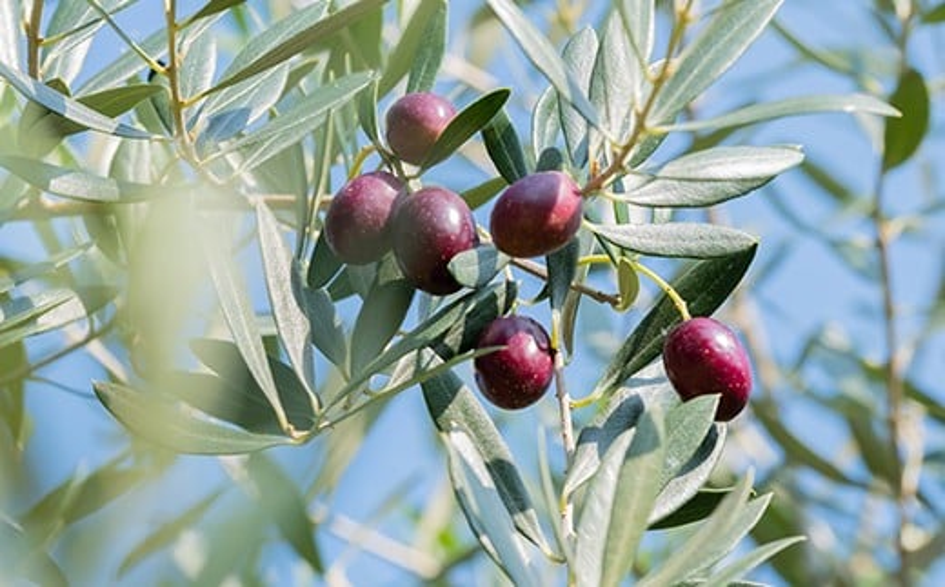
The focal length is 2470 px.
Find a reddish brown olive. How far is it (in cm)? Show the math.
Pixel: (709, 364)
Endpoints: (678, 326), (744, 407)
Size in pixels = sqrt((744 - 678)^2 + (407 - 326)^2) = 104 px
Physical size: about 2.2 cm
Depth = focal length * physical size / size in pixels = 2470 * 2.2 / 104 = 52.2 cm
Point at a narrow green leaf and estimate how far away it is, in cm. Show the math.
Pixel: (787, 111)
Endpoints: (658, 129), (896, 109)
Size in pixels = sqrt((896 - 658)^2 + (129 - 109)^2) = 239 px
Physical size: about 4.6 cm
Depth = focal length * physical size / size in pixels = 2470 * 4.6 / 239 = 47.5 cm
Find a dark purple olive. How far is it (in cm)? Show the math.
Pixel: (431, 237)
Endpoints: (429, 291), (435, 188)
Size in pixels = sqrt((435 - 429)^2 + (291 - 188)^2) = 103 px
Physical size: about 2.2 cm
Depth = focal length * physical size / size in pixels = 2470 * 2.2 / 103 = 52.8 cm
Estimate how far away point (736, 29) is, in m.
0.51
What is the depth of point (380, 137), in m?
0.57
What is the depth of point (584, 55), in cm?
57.2
